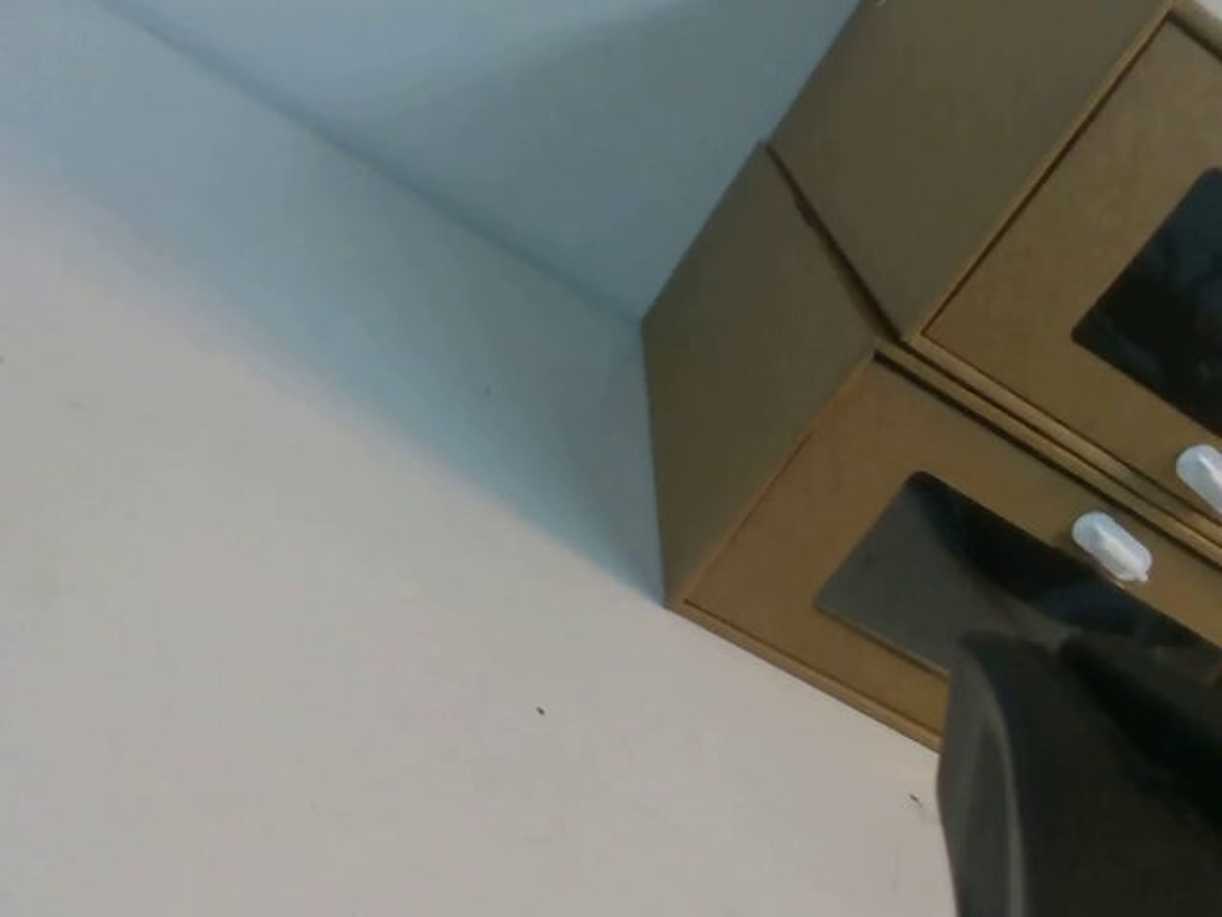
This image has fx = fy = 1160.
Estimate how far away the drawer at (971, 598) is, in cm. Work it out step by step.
True size ≈ 12.9 cm
Edge pixels: (894, 725), (1053, 466)
Size in pixels = √((1053 − 894)² + (725 − 466)²) = 304 px
Distance = focal length × true size / size in pixels = 1160 × 12.9 / 304 = 49.2 cm
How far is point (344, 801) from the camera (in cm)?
29.4
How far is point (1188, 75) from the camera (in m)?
0.37
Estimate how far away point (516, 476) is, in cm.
47.6
